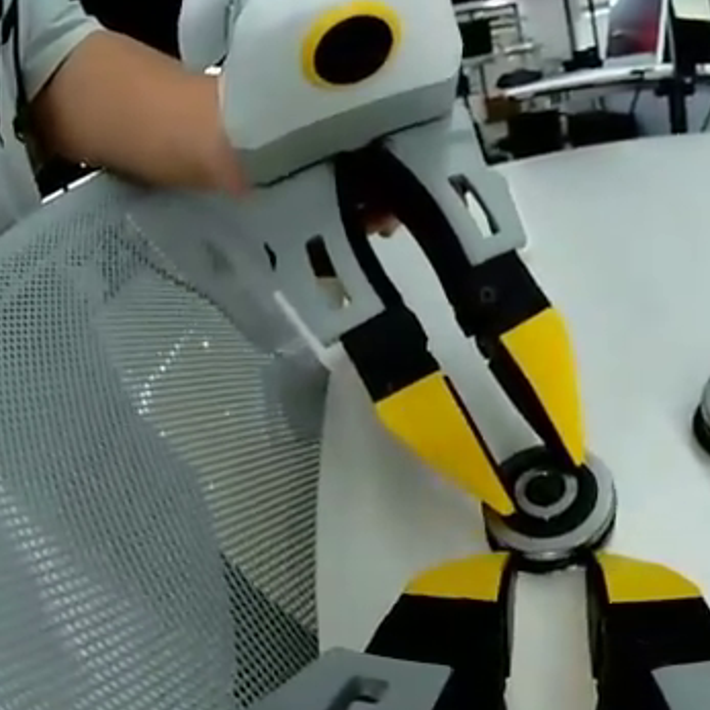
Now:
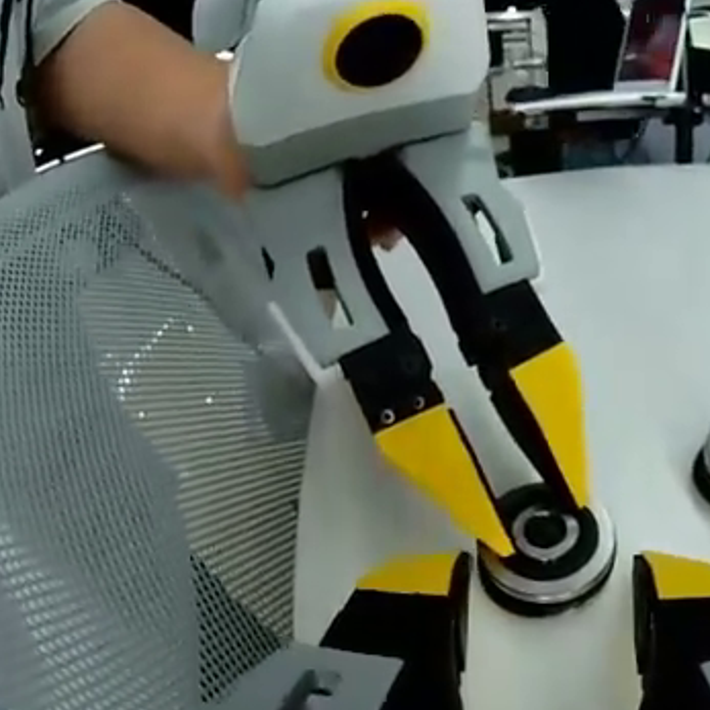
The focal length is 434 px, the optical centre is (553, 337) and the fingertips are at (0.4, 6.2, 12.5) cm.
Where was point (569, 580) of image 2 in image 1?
[570, 536]
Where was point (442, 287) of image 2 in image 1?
[438, 266]
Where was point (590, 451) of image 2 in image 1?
[584, 410]
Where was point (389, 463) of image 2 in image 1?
[391, 432]
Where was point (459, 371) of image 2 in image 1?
[456, 342]
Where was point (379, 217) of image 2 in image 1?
[375, 207]
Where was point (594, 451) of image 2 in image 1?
[587, 409]
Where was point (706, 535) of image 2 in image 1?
[707, 486]
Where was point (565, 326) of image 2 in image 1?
[562, 295]
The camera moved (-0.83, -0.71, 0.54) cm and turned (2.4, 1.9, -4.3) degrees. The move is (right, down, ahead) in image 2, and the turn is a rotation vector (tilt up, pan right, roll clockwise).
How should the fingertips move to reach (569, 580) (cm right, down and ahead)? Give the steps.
Same point in image 1: (570, 536)
Lens distortion: too large to triangulate
Estimated depth ≈ 10.5 cm
Right of the camera ≈ 0.4 cm
Down from the camera ≈ 6.6 cm
Offset = (right, down, depth) - fingertips = (0.4, 6.6, 10.5) - (0.4, 6.2, 12.5) = (0.0, 0.4, -2.0) cm
Between the fingers? yes
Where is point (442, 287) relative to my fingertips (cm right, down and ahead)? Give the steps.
Same point in image 1: (438, 266)
Lens distortion: too large to triangulate
Estimated depth ≈ 13.4 cm
Right of the camera = (x - centre x) * depth / focal length = (442 - 553) * 13.4 / 434 = -3.4 cm
Down from the camera = (y - centre y) * depth / focal length = (287 - 337) * 13.4 / 434 = -1.5 cm
Offset = (right, down, depth) - fingertips = (-3.4, -1.5, 13.4) - (0.4, 6.2, 12.5) = (-3.8, -7.7, 0.9) cm
Between the fingers? no
